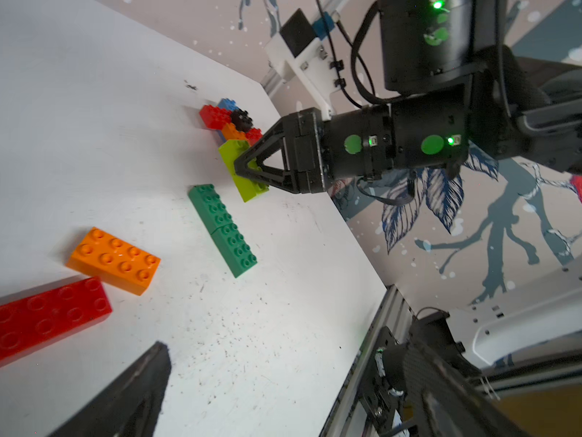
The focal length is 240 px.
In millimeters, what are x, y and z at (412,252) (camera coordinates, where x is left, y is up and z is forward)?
(-335, -88, 688)

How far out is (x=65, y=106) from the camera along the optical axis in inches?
10.71

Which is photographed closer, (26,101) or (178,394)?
(178,394)

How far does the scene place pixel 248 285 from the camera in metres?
0.34

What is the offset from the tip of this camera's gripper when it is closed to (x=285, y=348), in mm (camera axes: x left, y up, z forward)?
(6, -111, 229)

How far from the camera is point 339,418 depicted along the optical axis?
332 millimetres

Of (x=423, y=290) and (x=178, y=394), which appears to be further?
(x=423, y=290)

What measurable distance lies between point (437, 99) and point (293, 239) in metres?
0.33

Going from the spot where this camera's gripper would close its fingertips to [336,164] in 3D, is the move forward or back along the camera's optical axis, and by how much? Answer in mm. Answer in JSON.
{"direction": "forward", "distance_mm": 128}

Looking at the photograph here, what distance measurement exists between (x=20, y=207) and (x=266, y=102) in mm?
650

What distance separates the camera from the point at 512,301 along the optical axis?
33.4 cm

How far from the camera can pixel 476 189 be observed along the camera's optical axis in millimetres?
582

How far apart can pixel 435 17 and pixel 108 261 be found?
29.1 cm

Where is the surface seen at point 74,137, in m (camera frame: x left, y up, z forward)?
(0.238, 0.083, 0.262)

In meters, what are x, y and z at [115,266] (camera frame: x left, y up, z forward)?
(0.154, -0.039, 0.212)

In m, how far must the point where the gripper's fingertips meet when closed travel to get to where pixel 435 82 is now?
0.18

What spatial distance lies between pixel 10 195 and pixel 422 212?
0.74 metres

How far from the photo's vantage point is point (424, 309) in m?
0.70

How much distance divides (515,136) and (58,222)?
1.199ft

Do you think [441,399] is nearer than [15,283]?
Yes

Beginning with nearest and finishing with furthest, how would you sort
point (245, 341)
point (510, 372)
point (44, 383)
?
point (44, 383)
point (245, 341)
point (510, 372)

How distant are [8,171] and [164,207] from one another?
0.13m

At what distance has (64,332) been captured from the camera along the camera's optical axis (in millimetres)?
169

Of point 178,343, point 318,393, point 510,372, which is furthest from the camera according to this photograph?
point 510,372

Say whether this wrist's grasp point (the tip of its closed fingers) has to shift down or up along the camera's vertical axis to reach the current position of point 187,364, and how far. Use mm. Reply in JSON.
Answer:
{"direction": "down", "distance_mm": 81}

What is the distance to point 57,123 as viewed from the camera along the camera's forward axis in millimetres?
256

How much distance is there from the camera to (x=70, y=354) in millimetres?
180
